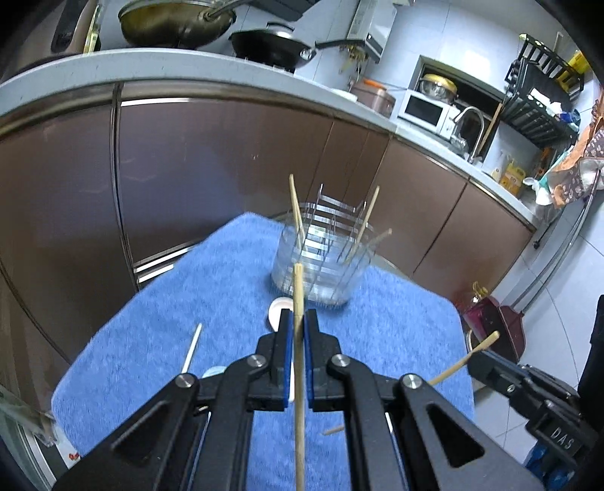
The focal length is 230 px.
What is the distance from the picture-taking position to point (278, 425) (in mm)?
217

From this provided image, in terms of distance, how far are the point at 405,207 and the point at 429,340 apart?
35.83 inches

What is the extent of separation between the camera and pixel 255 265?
1.390 ft

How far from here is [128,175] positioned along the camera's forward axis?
0.903 ft

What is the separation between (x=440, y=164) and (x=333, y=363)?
119.2 cm

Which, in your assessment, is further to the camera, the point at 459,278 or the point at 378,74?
the point at 378,74

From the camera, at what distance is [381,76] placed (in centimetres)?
130.4

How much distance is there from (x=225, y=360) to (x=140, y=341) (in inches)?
4.76

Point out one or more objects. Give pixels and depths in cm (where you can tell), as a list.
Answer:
- blue towel [189, 303]: 31.5 cm
- clear holder [321, 260]

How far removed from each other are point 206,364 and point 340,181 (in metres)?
0.811

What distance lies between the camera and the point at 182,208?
1.326 feet

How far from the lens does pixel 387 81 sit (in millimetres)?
1303

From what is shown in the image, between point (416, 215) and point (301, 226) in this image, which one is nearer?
point (301, 226)

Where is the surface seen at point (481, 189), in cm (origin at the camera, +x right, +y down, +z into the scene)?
(88.0, -30.9, 82.9)

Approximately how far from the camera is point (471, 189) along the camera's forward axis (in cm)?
86.3

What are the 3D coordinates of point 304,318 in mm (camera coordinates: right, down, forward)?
(3, 34, 117)

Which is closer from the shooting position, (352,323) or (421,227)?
(352,323)

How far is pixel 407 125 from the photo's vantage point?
4.521ft
